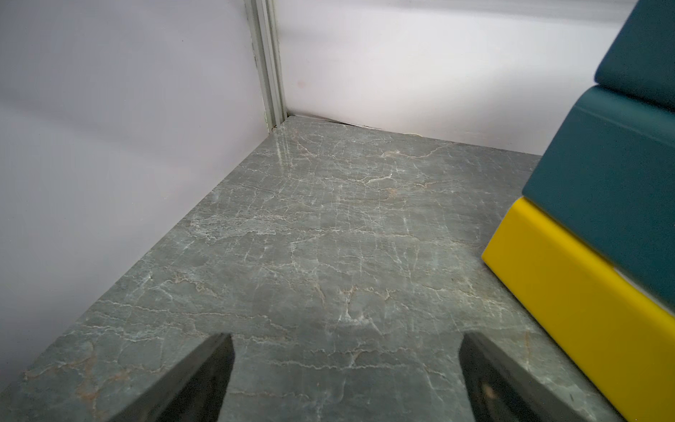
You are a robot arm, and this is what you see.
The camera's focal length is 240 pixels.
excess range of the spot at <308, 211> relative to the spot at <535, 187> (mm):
118
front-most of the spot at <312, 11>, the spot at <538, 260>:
spot at <538, 260>
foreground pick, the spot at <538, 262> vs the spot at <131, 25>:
spot at <538, 262>
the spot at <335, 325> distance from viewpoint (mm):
193
